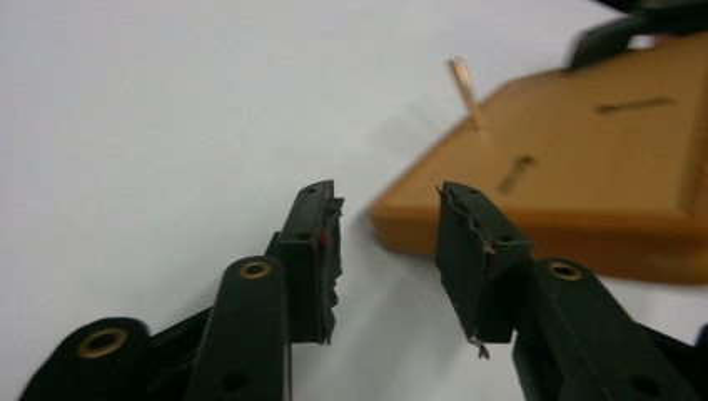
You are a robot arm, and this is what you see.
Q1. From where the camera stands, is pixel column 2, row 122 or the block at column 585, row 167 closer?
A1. the block at column 585, row 167

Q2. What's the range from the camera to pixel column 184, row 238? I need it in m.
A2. 0.161 m

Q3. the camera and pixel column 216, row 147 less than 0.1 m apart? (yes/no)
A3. no

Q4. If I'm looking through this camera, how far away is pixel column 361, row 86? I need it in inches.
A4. 9.7 in

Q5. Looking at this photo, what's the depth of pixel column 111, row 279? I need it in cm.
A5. 14.5 cm

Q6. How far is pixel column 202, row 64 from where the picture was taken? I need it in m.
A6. 0.232 m

